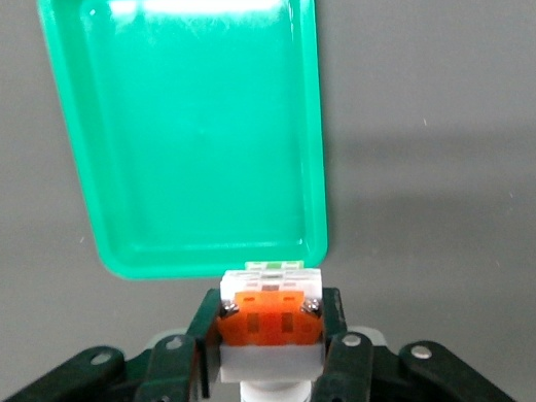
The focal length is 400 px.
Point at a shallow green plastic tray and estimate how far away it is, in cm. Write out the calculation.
Pixel: (183, 57)
Edges: (67, 126), (319, 105)
Apparent span = √((319 - 67)² + (126 - 105)²) = 253 px
Actual span ≈ 26.4 cm
Distance from the camera = focal length · actual span / apparent span = 400 · 26.4 / 253 = 41.7 cm
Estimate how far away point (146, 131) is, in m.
0.441
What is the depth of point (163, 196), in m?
0.464
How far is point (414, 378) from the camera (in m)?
0.104
